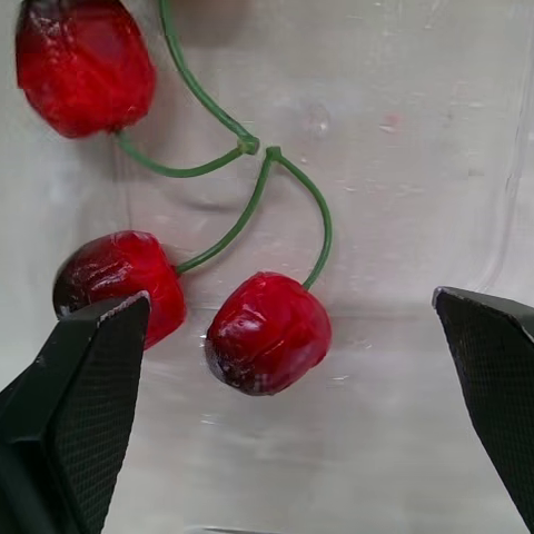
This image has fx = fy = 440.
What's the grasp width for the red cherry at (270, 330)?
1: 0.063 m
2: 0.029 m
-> 2
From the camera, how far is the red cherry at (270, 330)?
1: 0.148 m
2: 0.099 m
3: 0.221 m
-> 2
